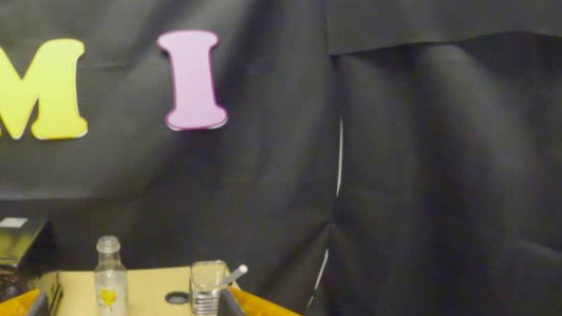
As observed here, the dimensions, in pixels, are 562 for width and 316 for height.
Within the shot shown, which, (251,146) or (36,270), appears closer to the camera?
(36,270)

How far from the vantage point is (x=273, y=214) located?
1.002 meters

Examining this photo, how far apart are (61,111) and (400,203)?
91.0 centimetres

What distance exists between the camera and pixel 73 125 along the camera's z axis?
738 millimetres

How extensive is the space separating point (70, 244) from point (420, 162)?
0.937m

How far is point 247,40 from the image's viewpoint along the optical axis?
3.007 ft

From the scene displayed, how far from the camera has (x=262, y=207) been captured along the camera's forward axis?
3.234 ft

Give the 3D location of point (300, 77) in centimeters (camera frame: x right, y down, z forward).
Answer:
(7.1, -26.2, 99.7)

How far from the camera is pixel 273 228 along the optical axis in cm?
100.7

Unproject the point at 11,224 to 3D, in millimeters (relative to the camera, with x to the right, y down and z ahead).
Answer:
(-506, 154, 493)

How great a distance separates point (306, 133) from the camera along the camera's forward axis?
1012 mm

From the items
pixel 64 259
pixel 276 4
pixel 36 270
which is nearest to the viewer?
pixel 36 270

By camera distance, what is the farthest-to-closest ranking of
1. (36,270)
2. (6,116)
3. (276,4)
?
(276,4) → (6,116) → (36,270)

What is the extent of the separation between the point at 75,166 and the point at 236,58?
1.789 feet

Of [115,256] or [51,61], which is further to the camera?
[51,61]

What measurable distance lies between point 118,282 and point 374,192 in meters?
0.689

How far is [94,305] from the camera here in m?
0.564

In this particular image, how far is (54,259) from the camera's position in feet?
1.773

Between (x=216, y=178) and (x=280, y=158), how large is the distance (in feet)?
0.657

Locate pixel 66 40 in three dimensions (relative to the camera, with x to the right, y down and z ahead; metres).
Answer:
(-0.524, -0.361, 0.707)

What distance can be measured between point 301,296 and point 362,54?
860mm

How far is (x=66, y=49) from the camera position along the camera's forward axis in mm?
710

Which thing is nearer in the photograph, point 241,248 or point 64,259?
point 64,259
